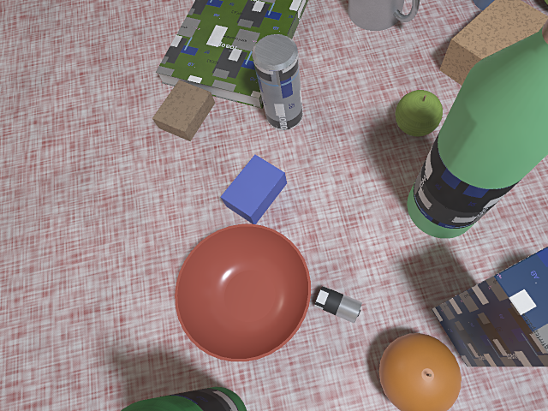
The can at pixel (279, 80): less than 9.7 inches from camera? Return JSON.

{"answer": false}

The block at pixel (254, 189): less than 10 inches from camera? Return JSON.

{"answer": false}

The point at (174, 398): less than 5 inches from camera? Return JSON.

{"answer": false}

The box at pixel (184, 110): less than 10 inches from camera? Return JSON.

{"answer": false}

